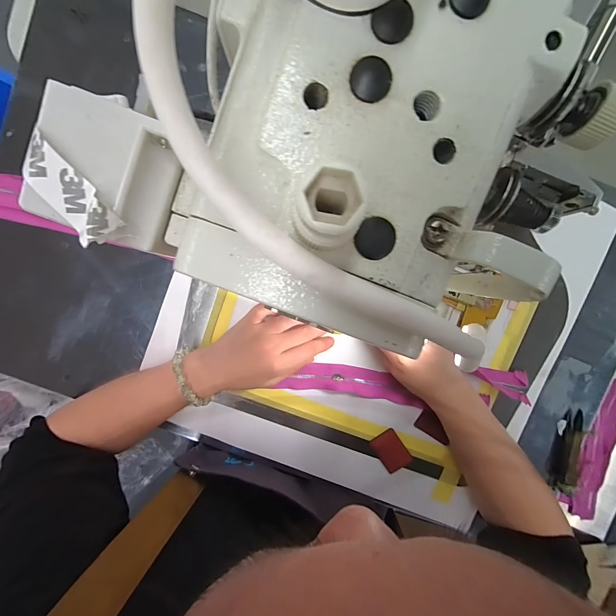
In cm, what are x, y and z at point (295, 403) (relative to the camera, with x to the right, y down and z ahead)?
(-1.5, 11.7, 36.7)

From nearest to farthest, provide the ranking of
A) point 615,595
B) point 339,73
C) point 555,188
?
1. point 339,73
2. point 555,188
3. point 615,595

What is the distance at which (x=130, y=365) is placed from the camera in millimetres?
358

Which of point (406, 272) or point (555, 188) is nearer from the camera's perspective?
point (406, 272)

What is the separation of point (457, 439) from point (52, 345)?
1.606ft

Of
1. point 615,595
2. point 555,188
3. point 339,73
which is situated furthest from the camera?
point 615,595

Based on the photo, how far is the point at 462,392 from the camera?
1.041ft

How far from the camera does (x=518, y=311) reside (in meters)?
0.358

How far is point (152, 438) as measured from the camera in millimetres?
563

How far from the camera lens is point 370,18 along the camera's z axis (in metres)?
0.085

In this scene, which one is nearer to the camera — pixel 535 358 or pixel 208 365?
pixel 208 365

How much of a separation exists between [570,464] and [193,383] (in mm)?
459

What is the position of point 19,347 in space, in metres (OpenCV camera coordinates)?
(-0.349, 0.048, 0.359)

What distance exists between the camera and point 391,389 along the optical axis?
361mm

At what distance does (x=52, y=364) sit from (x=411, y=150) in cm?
44.8

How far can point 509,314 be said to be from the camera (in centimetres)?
35.7

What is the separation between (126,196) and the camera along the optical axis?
10.2 cm

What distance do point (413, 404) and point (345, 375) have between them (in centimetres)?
9.1

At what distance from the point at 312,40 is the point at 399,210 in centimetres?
5.4

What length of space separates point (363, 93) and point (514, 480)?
0.389 meters

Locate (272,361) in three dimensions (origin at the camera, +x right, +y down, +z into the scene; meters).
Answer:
(-0.035, 0.052, 0.290)

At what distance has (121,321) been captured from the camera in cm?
35.3

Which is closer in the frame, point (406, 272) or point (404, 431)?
point (406, 272)
